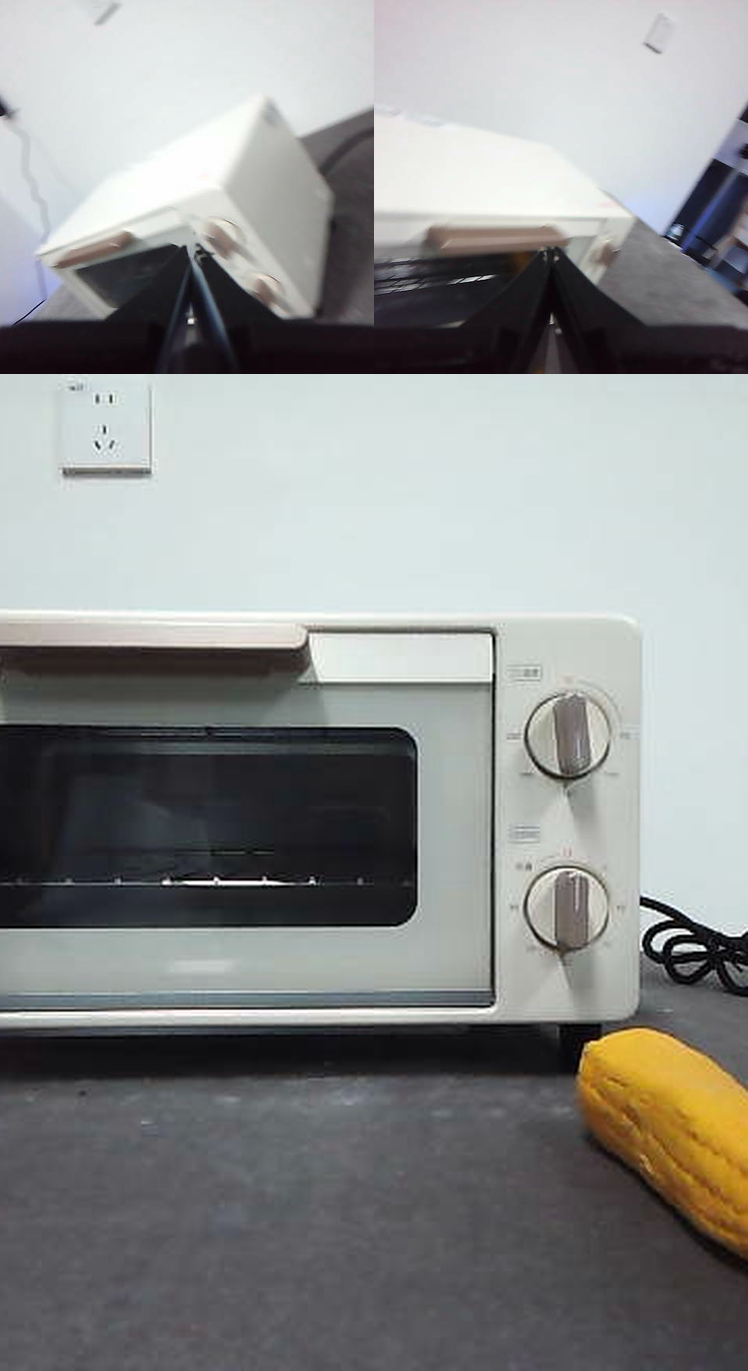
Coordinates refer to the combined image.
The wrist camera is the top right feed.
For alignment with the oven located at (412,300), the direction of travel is left.
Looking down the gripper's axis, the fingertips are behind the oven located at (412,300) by 0.239 m.
